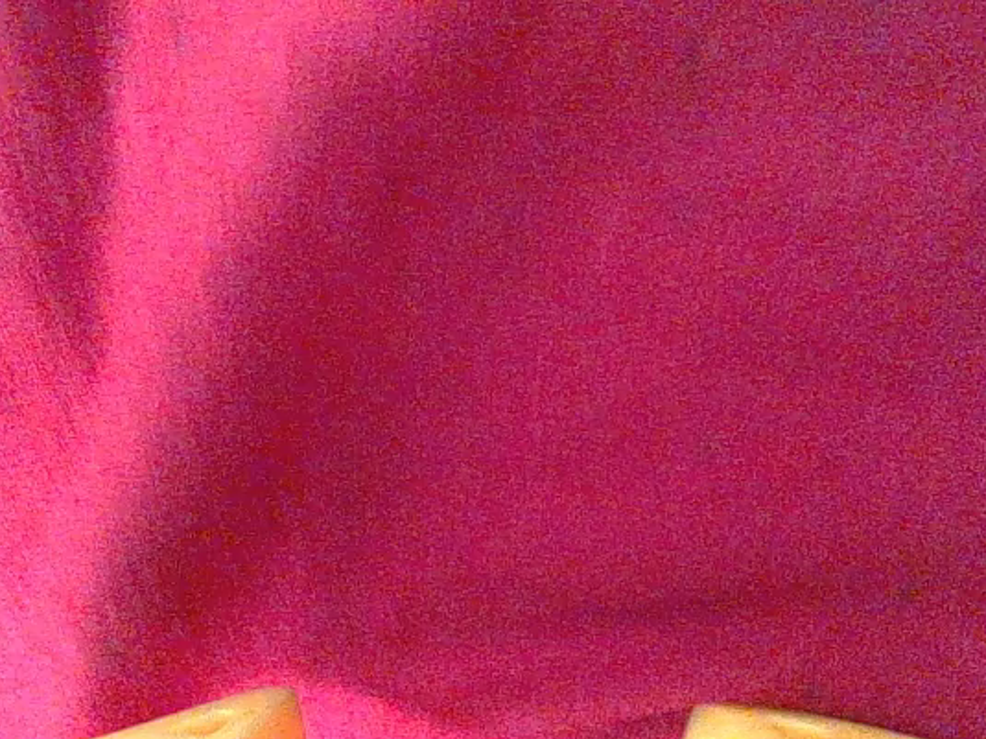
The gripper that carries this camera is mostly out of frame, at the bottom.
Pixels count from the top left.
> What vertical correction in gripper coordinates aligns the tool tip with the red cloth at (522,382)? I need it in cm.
up: 4.4 centimetres
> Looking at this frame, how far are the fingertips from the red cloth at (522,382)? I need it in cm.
roughly 4.5 centimetres
